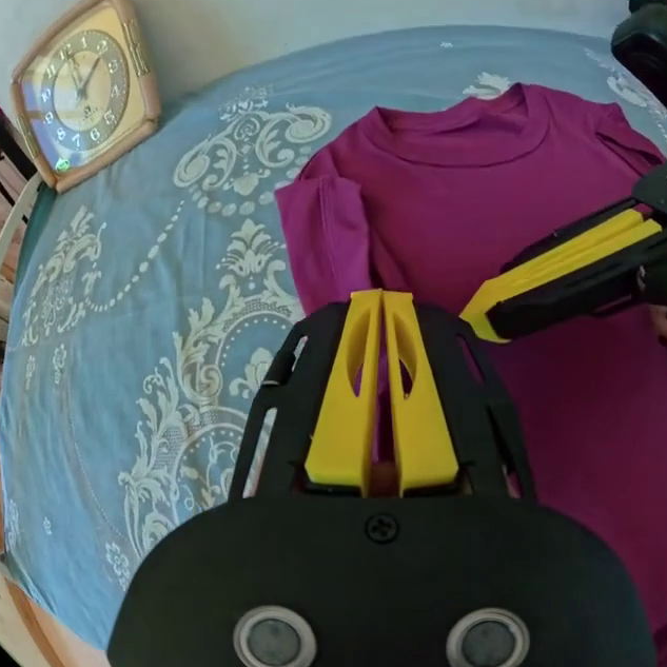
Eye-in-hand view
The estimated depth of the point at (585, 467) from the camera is 16.3 centimetres.
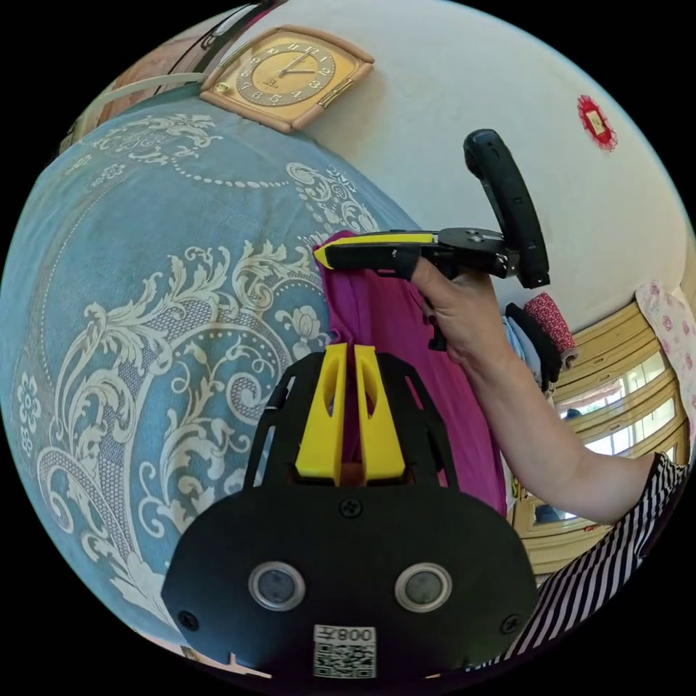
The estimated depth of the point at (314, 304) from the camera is 23.0 centimetres.
